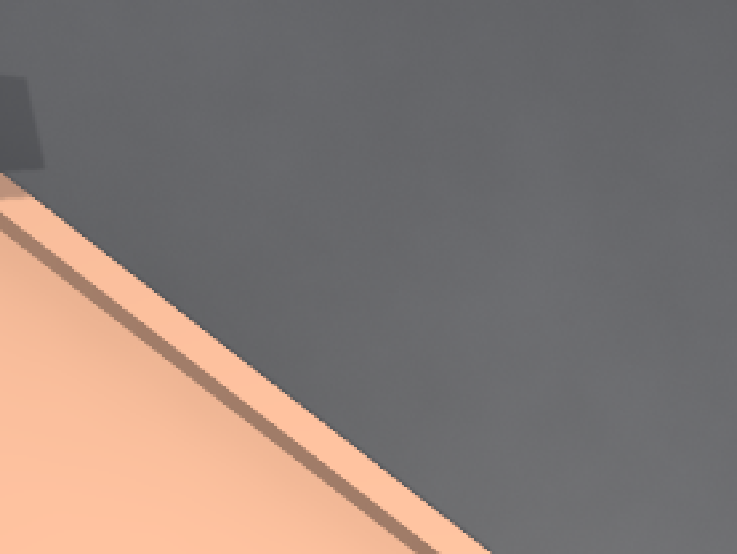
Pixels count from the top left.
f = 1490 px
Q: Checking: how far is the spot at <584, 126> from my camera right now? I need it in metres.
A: Approximately 0.354 metres
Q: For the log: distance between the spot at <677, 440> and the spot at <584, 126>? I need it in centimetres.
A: Approximately 7.4 centimetres
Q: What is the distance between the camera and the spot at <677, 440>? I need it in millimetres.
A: Approximately 341 millimetres
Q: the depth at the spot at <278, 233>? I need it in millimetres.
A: Approximately 329 millimetres
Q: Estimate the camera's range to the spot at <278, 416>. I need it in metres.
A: Approximately 0.302 metres
